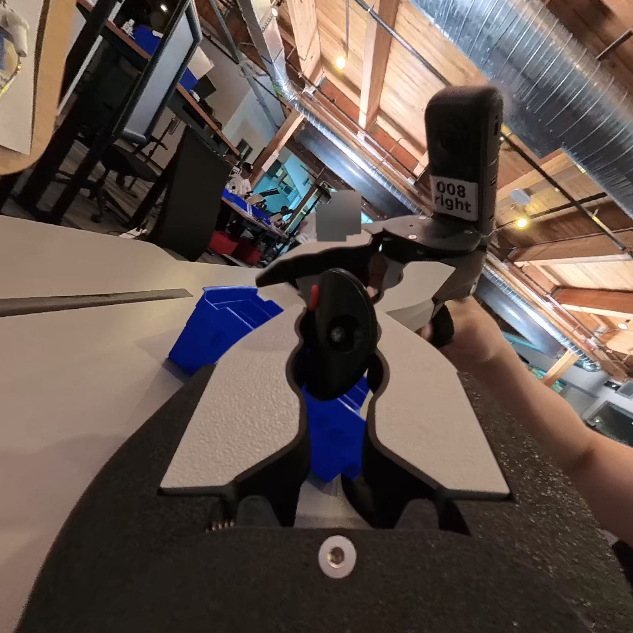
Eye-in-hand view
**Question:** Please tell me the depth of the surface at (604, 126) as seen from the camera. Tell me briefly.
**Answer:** Relative to the camera, the surface at (604, 126) sits at a depth of 191.5 centimeters.

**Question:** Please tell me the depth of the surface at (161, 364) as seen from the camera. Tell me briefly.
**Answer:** Relative to the camera, the surface at (161, 364) sits at a depth of 39.7 centimeters.

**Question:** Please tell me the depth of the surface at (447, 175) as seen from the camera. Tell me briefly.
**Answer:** Relative to the camera, the surface at (447, 175) sits at a depth of 22.0 centimeters.

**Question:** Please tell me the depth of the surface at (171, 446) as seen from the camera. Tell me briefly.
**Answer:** Relative to the camera, the surface at (171, 446) sits at a depth of 7.1 centimeters.

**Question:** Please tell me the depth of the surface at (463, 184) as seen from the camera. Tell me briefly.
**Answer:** Relative to the camera, the surface at (463, 184) sits at a depth of 21.5 centimeters.

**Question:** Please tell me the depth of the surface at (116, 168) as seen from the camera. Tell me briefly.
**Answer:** Relative to the camera, the surface at (116, 168) sits at a depth of 269.8 centimeters.

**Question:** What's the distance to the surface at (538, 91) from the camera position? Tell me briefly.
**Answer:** The range from the camera to the surface at (538, 91) is 201.5 centimeters.

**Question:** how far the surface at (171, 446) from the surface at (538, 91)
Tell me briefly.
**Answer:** distance from the surface at (171, 446) to the surface at (538, 91) is roughly 283.2 centimeters

